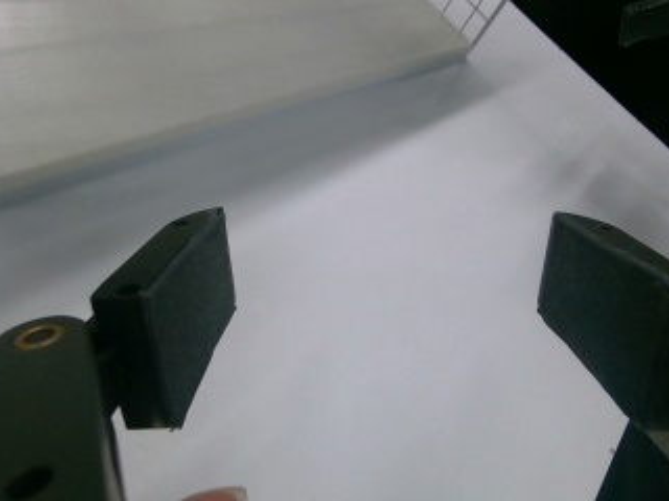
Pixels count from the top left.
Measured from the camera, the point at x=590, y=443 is 24.1 cm away.
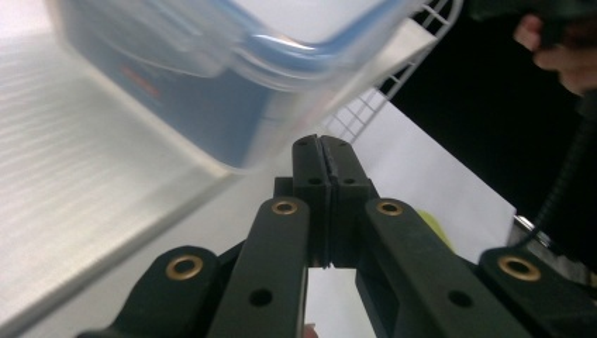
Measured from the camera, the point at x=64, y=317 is 22.8 cm away.
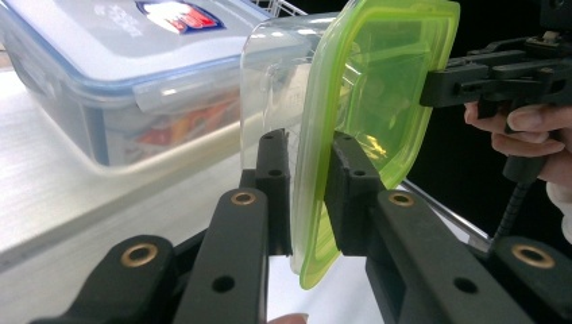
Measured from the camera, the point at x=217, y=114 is 21.9 cm away.
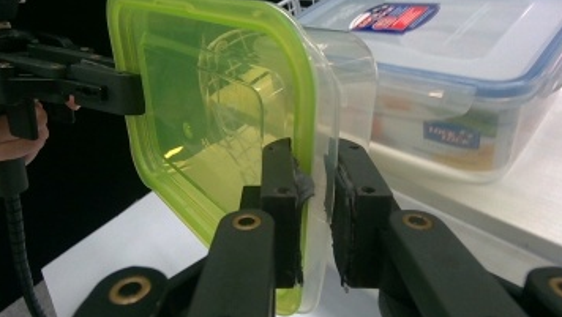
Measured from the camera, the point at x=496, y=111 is 16.3 cm away.
